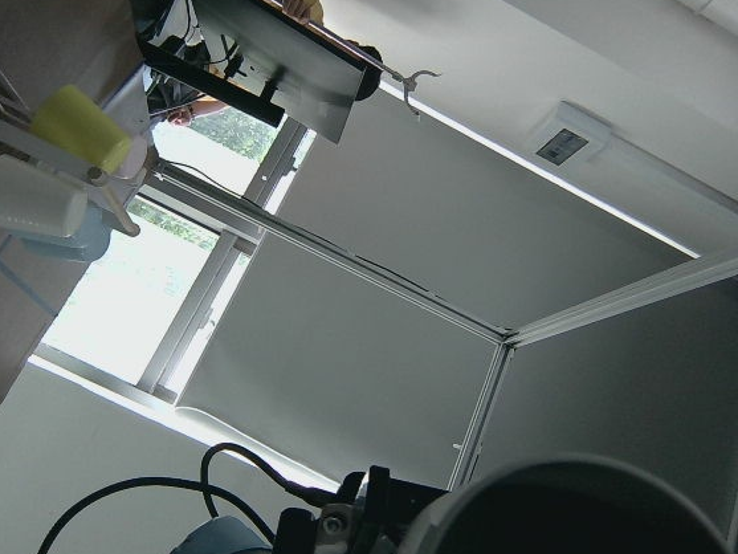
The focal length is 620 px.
is the surface at x=380, y=272 more distant from the lens than the surface at x=648, y=179
no
What distance separates the surface at x=199, y=186 from the camera, in centimetres? Digits only.
136
Please determine how far apart the surface at x=380, y=272 and the surface at x=505, y=220 are. Use centimetres. Digits only.
161
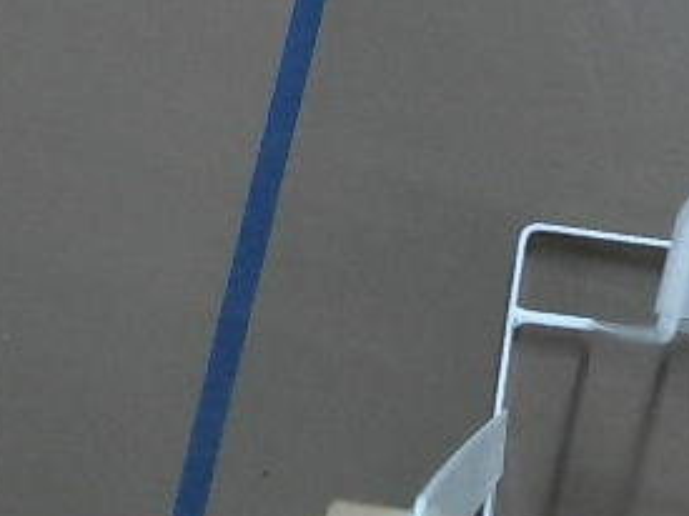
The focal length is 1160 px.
What distance separates the surface at x=199, y=81 from the camera, in centimetres? Digits only.
38
Please determine how far apart the surface at x=462, y=409 and the surface at x=199, y=81 are. Use centimetres. Digits only.
13
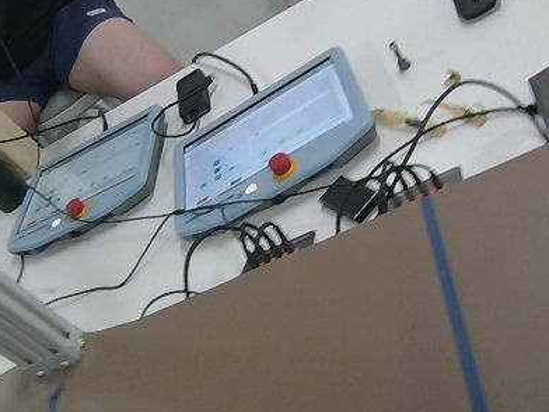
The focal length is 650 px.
What distance separates the surface at x=488, y=237 from the camera, in centimetres? Digits only.
49
Please determine how far apart the surface at x=184, y=411 and the surface at x=427, y=259 are. Use centimetres. Digits only.
24
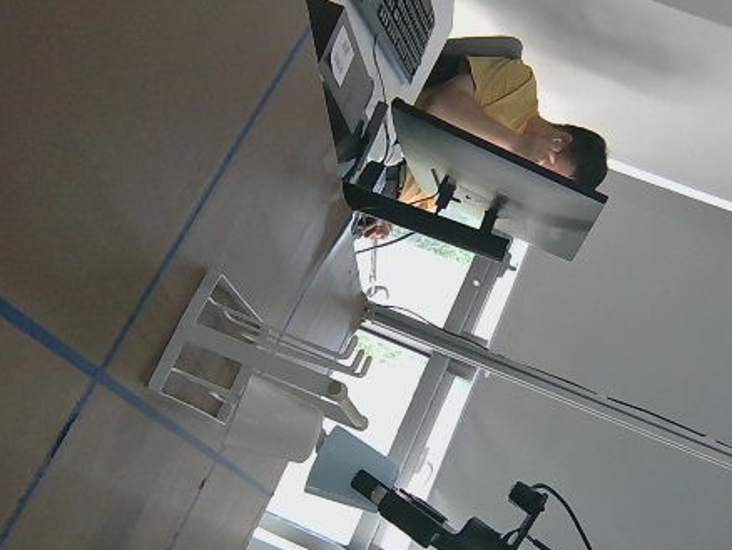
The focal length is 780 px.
What distance separates the surface at x=47, y=157 from the camera, in centimetres? Digits only.
51
Please determine how far apart the surface at x=316, y=152 and the surface at x=523, y=27 are. Use centimetres. Digits only.
182
